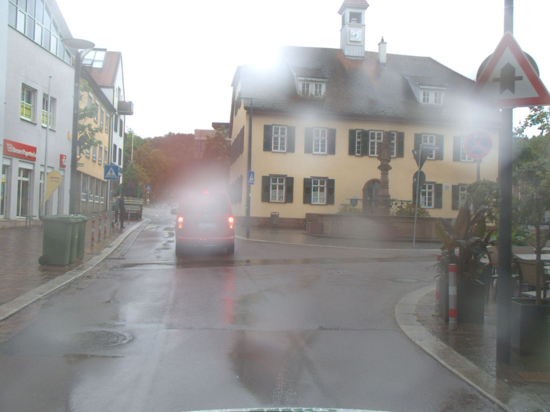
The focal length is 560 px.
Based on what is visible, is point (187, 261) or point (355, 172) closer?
point (187, 261)

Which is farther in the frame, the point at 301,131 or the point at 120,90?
the point at 120,90

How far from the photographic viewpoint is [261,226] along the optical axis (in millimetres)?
34602

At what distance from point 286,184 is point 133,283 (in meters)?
25.2

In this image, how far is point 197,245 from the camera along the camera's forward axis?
51.8 ft

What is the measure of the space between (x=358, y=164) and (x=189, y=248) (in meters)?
21.4

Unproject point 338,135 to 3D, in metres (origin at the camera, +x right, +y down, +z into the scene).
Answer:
(4.04, -4.33, 35.65)

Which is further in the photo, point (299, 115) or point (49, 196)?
point (299, 115)

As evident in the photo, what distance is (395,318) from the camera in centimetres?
764

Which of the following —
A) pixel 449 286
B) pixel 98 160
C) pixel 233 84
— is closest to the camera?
pixel 449 286

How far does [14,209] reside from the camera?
25230mm

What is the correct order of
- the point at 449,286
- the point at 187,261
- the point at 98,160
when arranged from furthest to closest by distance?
the point at 98,160 → the point at 187,261 → the point at 449,286

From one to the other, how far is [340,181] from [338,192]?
28.4 inches

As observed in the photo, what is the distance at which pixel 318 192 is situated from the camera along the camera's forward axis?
3546 centimetres

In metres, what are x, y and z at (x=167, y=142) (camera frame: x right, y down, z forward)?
(-4.63, -2.58, 23.74)

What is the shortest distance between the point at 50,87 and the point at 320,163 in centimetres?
1685

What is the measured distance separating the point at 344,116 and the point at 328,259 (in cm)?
2129

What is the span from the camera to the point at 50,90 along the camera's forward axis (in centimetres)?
2851

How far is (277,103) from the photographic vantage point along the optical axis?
35070 mm

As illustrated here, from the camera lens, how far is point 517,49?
530 centimetres

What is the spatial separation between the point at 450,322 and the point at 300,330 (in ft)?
5.90

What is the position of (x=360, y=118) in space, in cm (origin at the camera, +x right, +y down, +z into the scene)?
(543, -533, 3550)

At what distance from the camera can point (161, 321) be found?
717 cm
